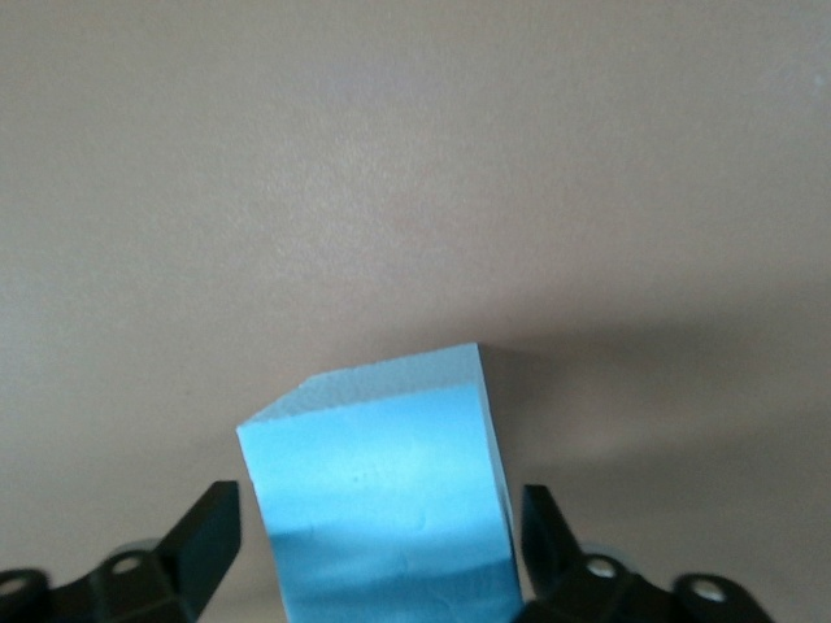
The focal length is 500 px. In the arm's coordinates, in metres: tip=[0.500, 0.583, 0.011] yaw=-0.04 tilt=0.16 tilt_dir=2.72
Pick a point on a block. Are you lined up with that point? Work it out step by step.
Block: pixel (383, 493)
Going straight down, the gripper lands at: (385, 496)
Error right in the image ≈ 0.009 m
Error up in the image ≈ 0.020 m
Image right, in the arm's axes = (cos(yaw), sin(yaw)) = (cos(-0.04), sin(-0.04)) = (0.999, -0.040)
Image up, in the arm's axes = (-sin(yaw), cos(yaw)) = (0.040, 0.999)
Move = error right × image right + error up × image up = 0.009 × (0.999, -0.040) + 0.020 × (0.040, 0.999) = (0.010, 0.020) m
New position = tip + move = (0.500, 0.583) + (0.010, 0.020) = (0.510, 0.603) m
Length of the move = √(0.010² + 0.020²) = 0.022 m
Lined up (within 0.02 m)? 0.022 ≥ 0.02, so no
